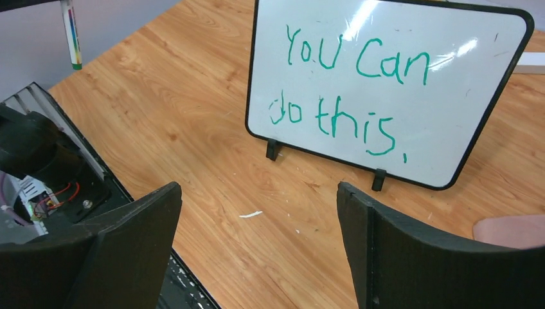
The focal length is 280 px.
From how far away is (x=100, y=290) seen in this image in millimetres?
78

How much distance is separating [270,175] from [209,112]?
176mm

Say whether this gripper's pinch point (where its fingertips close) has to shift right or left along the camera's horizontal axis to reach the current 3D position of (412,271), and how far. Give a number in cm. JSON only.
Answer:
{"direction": "right", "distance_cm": 4.3}

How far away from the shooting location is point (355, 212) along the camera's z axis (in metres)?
0.118

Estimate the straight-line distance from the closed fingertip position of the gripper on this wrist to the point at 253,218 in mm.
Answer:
260

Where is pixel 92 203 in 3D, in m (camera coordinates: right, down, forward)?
(-0.284, 0.080, 0.439)

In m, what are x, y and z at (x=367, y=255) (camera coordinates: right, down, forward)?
(0.036, 0.038, 0.102)

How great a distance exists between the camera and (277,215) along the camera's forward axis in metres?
0.395

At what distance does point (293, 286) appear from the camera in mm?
346

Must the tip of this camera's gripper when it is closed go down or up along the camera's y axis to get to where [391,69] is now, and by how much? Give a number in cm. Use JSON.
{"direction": "up", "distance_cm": 11.7}

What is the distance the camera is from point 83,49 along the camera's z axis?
65.2cm

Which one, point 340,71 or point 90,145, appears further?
point 90,145

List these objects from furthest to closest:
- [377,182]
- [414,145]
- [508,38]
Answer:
[377,182], [414,145], [508,38]

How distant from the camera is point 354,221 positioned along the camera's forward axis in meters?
0.119

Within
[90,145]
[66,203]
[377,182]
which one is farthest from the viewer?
[90,145]

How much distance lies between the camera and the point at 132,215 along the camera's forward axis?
0.097 m

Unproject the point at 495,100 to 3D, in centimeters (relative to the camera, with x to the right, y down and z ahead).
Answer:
(24.3, -5.6, 29.4)

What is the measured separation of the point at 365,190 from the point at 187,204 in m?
0.265

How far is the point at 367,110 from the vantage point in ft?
1.154

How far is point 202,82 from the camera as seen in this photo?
55.4cm

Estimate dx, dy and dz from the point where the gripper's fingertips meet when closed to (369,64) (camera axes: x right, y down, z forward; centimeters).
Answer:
(12.6, -12.5, 18.1)

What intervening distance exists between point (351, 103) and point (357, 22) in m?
0.096

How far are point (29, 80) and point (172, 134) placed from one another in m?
0.411

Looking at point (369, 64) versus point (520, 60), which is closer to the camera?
point (369, 64)

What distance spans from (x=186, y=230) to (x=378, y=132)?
301 mm

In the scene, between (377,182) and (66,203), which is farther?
(66,203)

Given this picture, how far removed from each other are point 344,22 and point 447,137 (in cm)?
18.3
